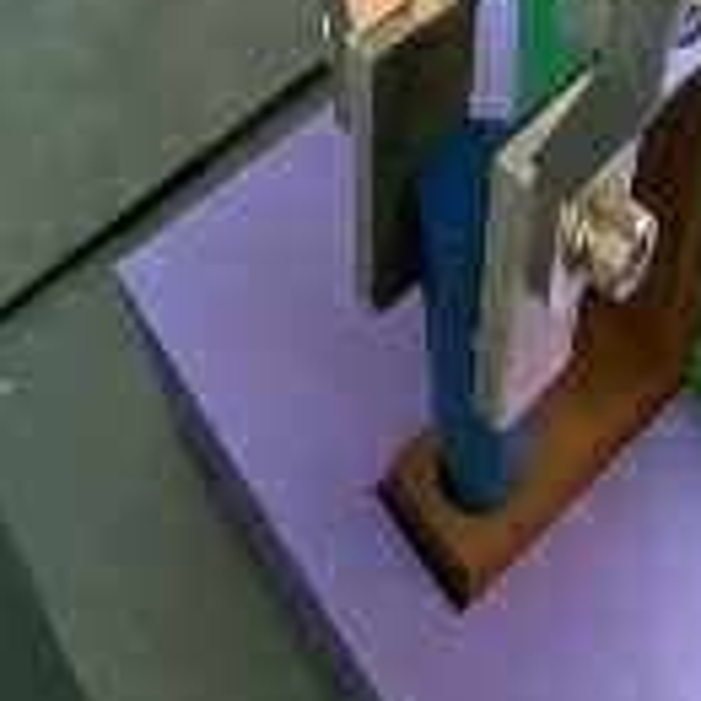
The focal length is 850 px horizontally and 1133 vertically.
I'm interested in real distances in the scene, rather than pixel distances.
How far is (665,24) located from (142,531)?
0.714 feet

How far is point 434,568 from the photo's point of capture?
0.641ft

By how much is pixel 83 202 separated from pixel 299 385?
151mm

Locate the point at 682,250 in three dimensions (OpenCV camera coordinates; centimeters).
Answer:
(6.8, -1.5, 17.2)

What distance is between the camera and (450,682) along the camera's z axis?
0.179m

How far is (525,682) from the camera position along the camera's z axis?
0.176 m

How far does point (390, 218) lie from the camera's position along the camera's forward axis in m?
0.147

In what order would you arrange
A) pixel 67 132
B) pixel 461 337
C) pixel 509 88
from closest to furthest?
pixel 461 337 → pixel 509 88 → pixel 67 132

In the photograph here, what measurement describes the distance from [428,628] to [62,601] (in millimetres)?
136

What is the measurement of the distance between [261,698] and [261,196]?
112 millimetres

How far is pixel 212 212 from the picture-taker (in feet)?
0.859

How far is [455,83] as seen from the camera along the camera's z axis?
0.479 ft

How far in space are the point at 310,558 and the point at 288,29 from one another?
8.40 inches

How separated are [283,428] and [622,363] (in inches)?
3.37

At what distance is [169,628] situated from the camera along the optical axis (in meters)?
0.255

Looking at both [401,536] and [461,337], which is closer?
[461,337]

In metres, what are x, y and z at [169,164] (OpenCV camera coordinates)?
(-0.071, -0.054, 0.348)

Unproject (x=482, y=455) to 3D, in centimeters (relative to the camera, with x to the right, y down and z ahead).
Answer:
(2.7, 1.6, 17.3)

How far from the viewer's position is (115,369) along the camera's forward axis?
1.020 ft

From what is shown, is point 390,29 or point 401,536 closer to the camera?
point 390,29

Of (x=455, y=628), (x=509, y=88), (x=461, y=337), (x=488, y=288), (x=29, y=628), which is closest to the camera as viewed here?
(x=488, y=288)

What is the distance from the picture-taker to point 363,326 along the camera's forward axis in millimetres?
232
